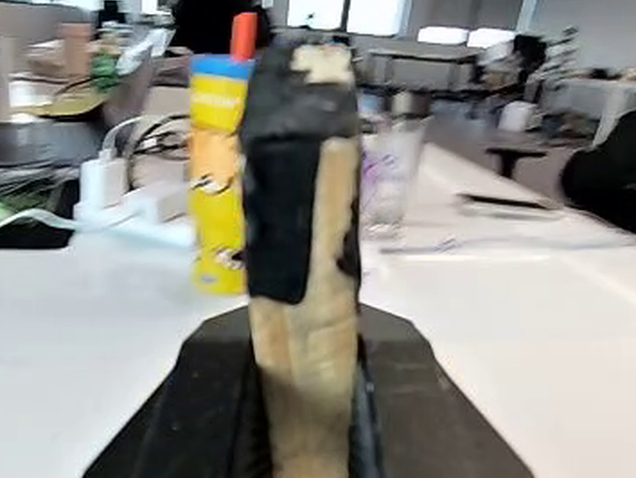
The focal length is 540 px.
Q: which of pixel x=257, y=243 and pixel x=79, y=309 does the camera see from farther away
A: pixel x=79, y=309
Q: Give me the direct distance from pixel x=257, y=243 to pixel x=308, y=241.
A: ~0.6 cm
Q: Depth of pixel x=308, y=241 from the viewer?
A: ~6.3 cm
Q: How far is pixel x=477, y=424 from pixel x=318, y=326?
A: ~2.1 cm
